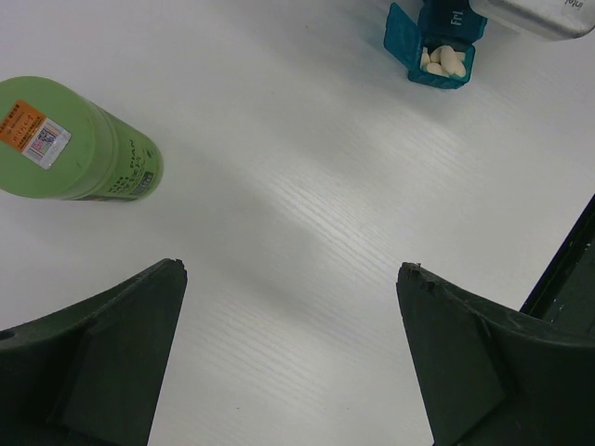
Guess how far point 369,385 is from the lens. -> approximately 274 millimetres
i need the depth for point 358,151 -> approximately 265 millimetres
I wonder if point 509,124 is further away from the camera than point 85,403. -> yes
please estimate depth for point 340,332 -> approximately 270 millimetres
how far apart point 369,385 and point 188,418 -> approximately 135 millimetres
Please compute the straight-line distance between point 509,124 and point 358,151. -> approximately 120 millimetres
